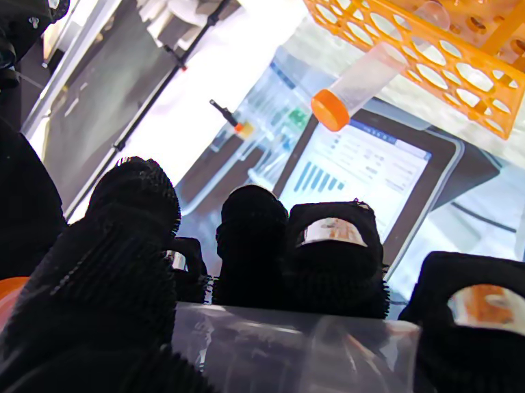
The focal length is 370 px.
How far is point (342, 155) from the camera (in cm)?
84.1
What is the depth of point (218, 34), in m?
1.279
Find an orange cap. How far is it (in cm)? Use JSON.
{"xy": [328, 106], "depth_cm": 28.3}
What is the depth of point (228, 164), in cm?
105.4
